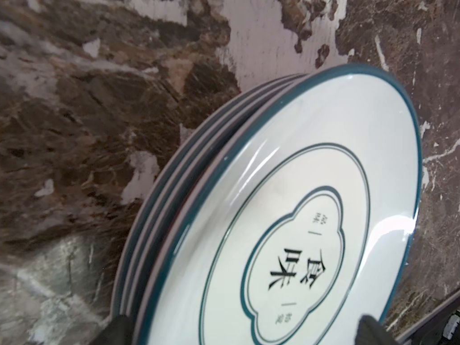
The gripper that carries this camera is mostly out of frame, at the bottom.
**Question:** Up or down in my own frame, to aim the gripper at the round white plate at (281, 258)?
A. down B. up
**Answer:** A

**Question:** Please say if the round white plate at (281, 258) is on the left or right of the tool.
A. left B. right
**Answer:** B

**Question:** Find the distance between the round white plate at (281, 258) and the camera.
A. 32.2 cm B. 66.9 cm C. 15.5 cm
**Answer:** C

